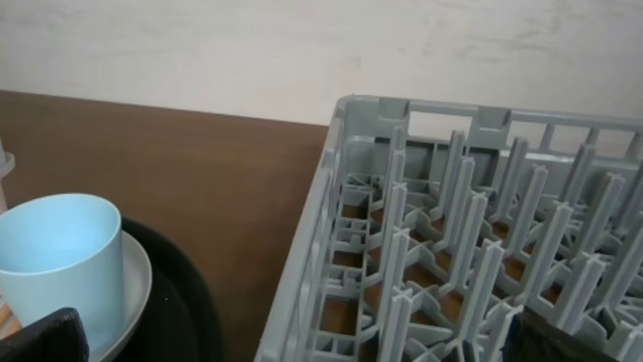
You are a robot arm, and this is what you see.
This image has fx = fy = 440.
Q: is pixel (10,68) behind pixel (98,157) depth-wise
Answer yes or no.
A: Yes
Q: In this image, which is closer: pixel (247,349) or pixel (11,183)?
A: pixel (247,349)
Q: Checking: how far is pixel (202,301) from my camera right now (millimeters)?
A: 305
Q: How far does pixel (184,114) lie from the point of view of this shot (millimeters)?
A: 648
